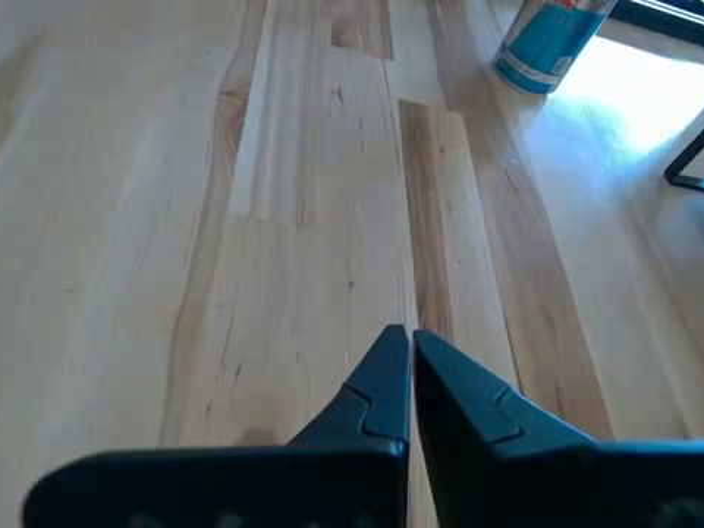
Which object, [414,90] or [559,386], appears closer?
[559,386]

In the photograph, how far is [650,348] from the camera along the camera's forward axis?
0.236 meters

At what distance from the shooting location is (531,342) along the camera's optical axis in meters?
0.219

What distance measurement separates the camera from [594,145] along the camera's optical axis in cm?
32.8

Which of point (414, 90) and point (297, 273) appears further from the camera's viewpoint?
point (414, 90)

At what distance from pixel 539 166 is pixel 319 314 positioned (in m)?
0.184

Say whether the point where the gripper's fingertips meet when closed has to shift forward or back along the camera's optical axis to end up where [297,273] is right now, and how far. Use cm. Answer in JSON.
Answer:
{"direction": "forward", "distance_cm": 9.9}

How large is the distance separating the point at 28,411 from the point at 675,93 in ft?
1.683

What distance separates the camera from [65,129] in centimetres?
21.8

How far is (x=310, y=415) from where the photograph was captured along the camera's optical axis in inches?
6.90

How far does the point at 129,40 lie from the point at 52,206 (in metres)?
0.119

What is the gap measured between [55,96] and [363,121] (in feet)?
0.503

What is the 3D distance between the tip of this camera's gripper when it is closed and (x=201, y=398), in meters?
0.096

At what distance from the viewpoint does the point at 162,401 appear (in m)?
0.165

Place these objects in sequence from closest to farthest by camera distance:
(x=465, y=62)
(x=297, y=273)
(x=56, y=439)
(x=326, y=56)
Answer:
1. (x=56, y=439)
2. (x=297, y=273)
3. (x=326, y=56)
4. (x=465, y=62)

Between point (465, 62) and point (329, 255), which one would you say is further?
point (465, 62)

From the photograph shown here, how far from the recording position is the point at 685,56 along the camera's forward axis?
46.9cm

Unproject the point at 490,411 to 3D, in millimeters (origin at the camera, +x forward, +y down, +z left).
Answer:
(65, 20, -19)

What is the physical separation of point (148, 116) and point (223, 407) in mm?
149

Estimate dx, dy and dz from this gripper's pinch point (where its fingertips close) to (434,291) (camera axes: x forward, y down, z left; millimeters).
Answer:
(112, -6, -23)

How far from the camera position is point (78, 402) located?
0.159 meters

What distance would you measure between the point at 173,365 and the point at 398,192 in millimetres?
139

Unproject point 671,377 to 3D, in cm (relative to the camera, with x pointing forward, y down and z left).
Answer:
(22.9, 5.7, -16.0)

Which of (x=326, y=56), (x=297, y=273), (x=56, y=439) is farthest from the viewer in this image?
(x=326, y=56)

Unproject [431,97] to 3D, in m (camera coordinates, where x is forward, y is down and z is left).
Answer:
(0.308, -0.109, -0.052)

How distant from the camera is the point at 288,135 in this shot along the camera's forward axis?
0.253 m

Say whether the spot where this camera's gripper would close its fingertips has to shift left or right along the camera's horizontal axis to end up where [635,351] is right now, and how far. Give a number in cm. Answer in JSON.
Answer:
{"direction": "right", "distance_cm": 12.8}
